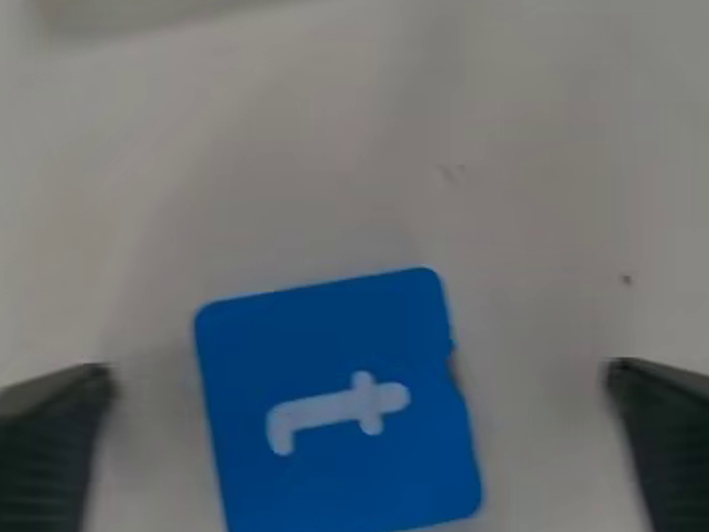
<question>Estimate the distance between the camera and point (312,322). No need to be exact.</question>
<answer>97 mm</answer>
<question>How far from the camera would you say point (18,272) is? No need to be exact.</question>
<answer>101 mm</answer>
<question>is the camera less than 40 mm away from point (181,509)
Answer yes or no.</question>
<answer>No</answer>
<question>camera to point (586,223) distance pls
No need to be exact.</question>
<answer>108 mm</answer>
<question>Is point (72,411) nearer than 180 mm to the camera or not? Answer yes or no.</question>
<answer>Yes</answer>
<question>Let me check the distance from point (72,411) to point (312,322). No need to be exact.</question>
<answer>31 mm</answer>
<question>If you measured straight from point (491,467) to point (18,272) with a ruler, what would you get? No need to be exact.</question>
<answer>66 mm</answer>
